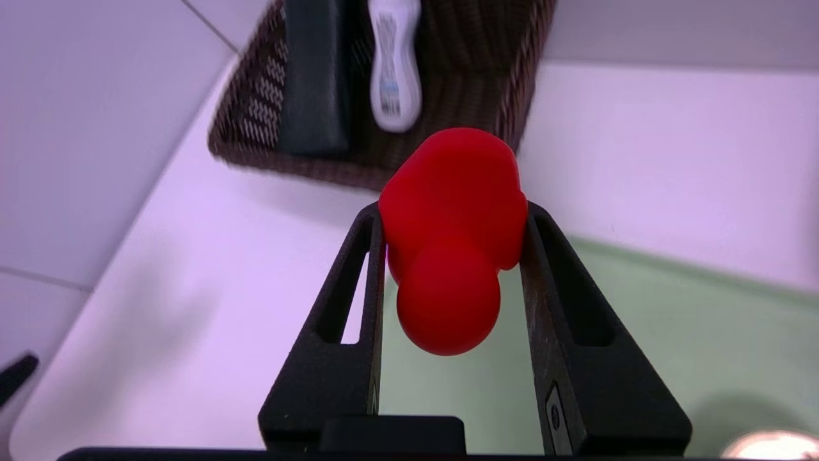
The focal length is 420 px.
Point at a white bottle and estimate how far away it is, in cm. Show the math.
Pixel: (397, 63)
Endpoints: (373, 66), (416, 66)
Size in pixels = 416 - 373 = 43 px
Actual size ≈ 3.8 cm
Distance from the camera = focal length · actual size / size in pixels = 420 · 3.8 / 43 = 37.1 cm
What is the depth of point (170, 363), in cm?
44.0
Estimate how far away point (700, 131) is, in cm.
31.7
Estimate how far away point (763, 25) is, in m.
0.280
